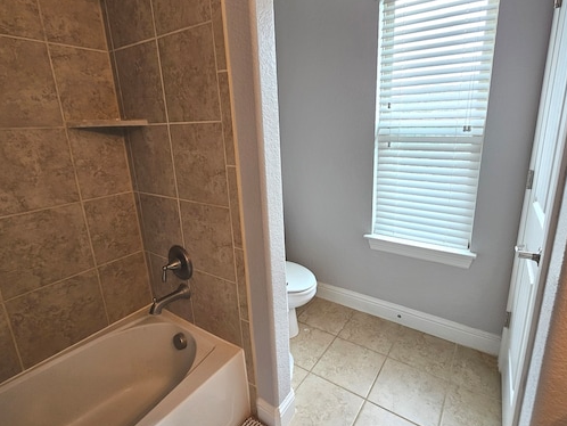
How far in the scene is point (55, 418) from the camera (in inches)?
51.2

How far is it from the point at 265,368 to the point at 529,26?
73.3 inches

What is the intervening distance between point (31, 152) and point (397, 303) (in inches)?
80.0

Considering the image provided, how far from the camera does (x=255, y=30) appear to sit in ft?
2.55

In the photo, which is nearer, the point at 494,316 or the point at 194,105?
the point at 194,105

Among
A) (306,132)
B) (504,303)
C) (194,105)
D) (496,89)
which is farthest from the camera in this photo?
(306,132)

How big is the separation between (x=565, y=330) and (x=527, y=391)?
0.31 m

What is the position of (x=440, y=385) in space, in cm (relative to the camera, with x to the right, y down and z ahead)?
(81, 88, 141)

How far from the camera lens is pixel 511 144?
3.94ft

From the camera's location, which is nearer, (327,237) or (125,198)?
(125,198)

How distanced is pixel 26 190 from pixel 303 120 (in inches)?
56.5

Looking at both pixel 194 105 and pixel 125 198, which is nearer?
pixel 194 105

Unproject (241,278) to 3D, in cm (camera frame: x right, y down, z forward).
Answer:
(-15, 25, 111)

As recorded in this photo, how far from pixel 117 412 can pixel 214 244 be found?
933mm

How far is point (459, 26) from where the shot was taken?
1198 mm

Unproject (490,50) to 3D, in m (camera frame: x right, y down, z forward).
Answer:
(0.98, -0.77, 1.16)

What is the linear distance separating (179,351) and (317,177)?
127 cm

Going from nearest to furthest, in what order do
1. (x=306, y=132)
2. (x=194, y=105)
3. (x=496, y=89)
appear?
1. (x=194, y=105)
2. (x=496, y=89)
3. (x=306, y=132)

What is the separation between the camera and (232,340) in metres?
1.27

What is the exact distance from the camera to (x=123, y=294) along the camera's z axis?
4.89 feet

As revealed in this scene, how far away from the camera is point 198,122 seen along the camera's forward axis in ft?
3.30

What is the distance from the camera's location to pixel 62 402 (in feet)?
4.33

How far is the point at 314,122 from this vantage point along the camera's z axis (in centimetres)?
180
